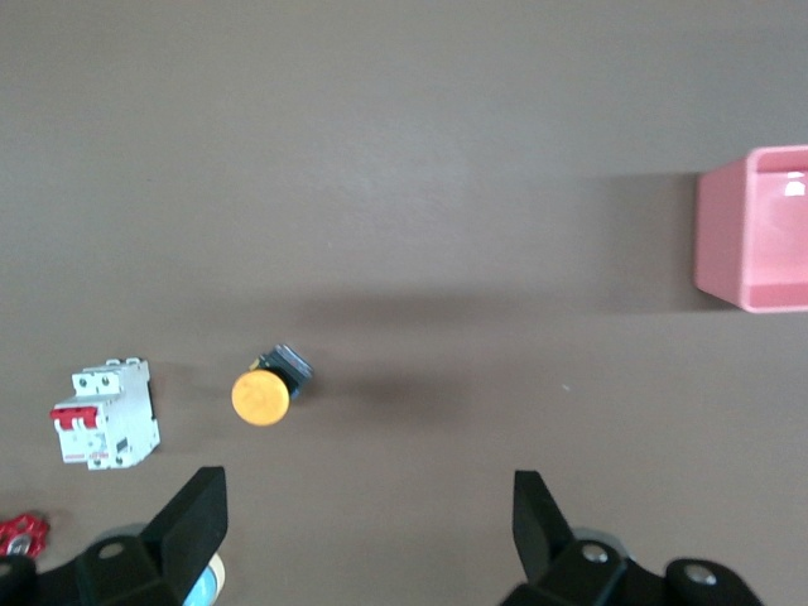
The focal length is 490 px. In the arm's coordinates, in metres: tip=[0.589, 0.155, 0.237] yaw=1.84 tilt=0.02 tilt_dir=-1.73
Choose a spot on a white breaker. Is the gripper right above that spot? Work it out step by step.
White breaker: at (105, 426)
Going straight down, the gripper lands at: (397, 345)
Offset right in the image: about -0.212 m
Offset up in the image: about -0.045 m
Image right, in the arm's axes = (cos(yaw), sin(yaw)) = (cos(1.84), sin(1.84)) = (-0.266, 0.964)
Image up, in the arm's axes = (-sin(yaw), cos(yaw)) = (-0.964, -0.266)
Move = offset right * image right + offset up * image up = -0.212 * (-0.266, 0.964) + (-0.045) * (-0.964, -0.266) = (0.100, -0.192) m
Goal = tip + move = (0.589, 0.155) + (0.100, -0.192) = (0.689, -0.037) m
Length of the move = sqrt(0.100^2 + (-0.192)^2) = 0.216 m
Lined up (within 0.02 m)? 0.216 >= 0.02, so no
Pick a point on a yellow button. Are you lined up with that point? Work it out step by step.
Yellow button: at (259, 390)
Going straight down, the gripper lands at: (397, 345)
Offset right in the image: about -0.093 m
Offset up in the image: about -0.016 m
Image right, in the arm's axes = (cos(yaw), sin(yaw)) = (cos(1.84), sin(1.84)) = (-0.266, 0.964)
Image up, in the arm's axes = (-sin(yaw), cos(yaw)) = (-0.964, -0.266)
Move = offset right * image right + offset up * image up = -0.093 * (-0.266, 0.964) + (-0.016) * (-0.964, -0.266) = (0.040, -0.085) m
Goal = tip + move = (0.589, 0.155) + (0.040, -0.085) = (0.629, 0.070) m
Length of the move = sqrt(0.040^2 + (-0.085)^2) = 0.094 m
Lined up (within 0.02 m)? 0.094 >= 0.02, so no
